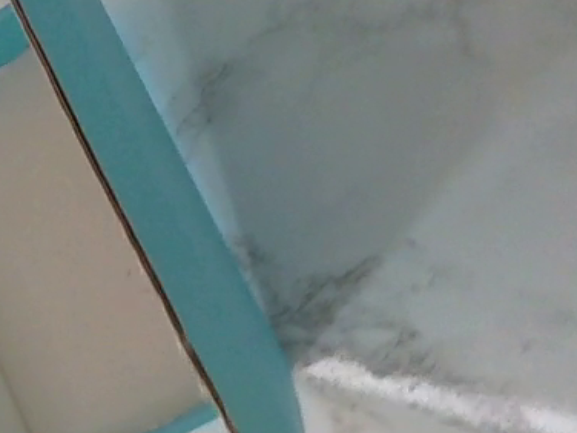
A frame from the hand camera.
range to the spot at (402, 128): 224 millimetres.
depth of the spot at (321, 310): 246 millimetres.
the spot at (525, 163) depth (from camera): 204 millimetres.
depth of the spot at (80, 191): 274 millimetres.
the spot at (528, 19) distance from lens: 201 millimetres.
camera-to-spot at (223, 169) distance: 265 millimetres.
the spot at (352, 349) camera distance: 241 millimetres.
